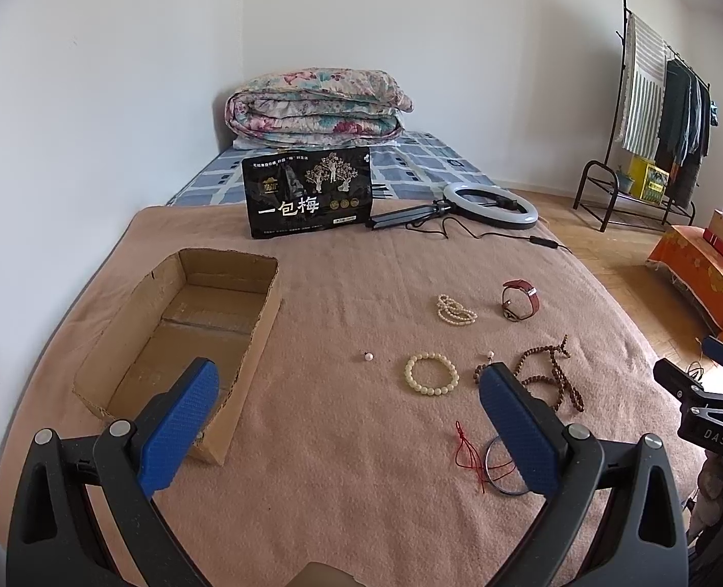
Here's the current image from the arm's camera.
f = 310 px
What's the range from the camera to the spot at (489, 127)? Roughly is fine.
~1.59 m
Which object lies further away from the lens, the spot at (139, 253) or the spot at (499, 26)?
the spot at (499, 26)
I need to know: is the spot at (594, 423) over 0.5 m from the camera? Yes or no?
no
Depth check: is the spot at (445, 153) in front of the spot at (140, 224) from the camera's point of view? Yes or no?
no
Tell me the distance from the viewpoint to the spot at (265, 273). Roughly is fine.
~0.40 m
